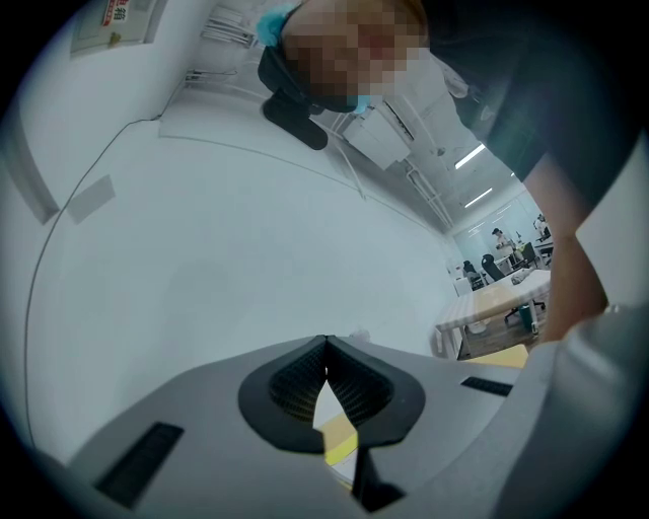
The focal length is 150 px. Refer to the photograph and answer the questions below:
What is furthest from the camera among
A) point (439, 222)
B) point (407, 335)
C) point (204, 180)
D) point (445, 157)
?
point (439, 222)

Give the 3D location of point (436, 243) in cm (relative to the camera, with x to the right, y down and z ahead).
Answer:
(250.5, -40.1, 296.8)

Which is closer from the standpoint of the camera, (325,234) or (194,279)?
(194,279)

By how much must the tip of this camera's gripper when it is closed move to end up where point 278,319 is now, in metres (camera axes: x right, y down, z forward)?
(-0.164, 0.144, 0.377)

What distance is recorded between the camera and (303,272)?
2.089ft

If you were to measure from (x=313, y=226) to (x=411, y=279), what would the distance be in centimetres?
99.4

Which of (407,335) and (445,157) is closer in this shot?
(407,335)

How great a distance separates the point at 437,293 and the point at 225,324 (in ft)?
6.663

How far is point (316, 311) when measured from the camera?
58.5cm

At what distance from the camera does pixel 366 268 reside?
35.81 inches

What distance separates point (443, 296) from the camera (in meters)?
1.690

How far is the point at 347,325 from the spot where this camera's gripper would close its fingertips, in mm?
578

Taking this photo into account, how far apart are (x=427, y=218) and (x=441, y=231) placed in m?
1.540

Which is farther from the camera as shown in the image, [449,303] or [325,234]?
[449,303]

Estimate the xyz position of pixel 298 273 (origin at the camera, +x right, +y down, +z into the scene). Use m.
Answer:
(-0.106, 0.048, 0.619)

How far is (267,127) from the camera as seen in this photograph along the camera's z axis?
106.8 centimetres

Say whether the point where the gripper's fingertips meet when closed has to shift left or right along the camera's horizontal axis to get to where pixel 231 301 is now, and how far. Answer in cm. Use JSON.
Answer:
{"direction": "left", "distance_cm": 29.8}

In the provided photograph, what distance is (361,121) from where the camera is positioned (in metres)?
1.424

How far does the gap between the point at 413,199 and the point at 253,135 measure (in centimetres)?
387.7

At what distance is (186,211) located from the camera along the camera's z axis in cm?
44.4

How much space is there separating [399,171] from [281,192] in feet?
9.881

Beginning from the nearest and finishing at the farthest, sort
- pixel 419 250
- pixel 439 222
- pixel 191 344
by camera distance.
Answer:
pixel 191 344, pixel 419 250, pixel 439 222

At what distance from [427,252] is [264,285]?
7.696 ft

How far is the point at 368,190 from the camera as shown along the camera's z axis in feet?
5.505

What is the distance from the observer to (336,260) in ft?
2.580

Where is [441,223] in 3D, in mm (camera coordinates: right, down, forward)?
(4250, -1389, 4683)

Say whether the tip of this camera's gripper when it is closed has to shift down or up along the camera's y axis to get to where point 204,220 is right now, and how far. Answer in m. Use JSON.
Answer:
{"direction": "up", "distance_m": 0.209}
